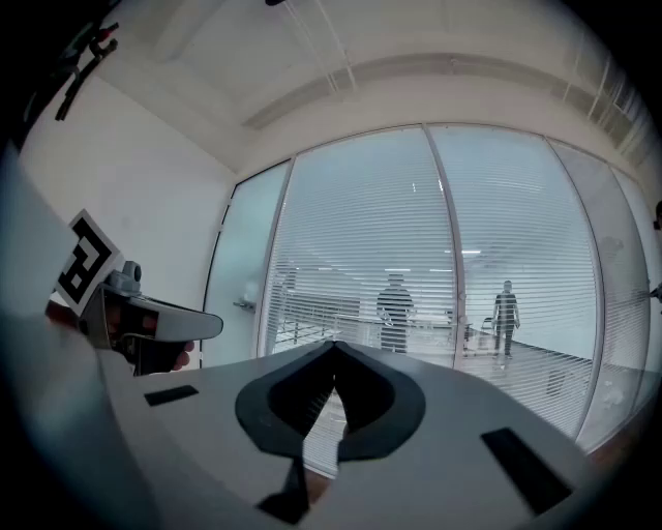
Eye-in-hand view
Q1. If I'm looking through this camera, how far away is the spot at pixel 281,214 in centimetres? Format: JSON
A1. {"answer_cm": 102.9}

Q2. If I'm looking through this camera, how far away is the spot at pixel 365,314 in centimetres? Format: JSON
A2. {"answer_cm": 67.0}

Q3. If I'm looking through this camera, how far away is the spot at pixel 310,175 in centimetres? Format: JSON
A3. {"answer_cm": 102.5}

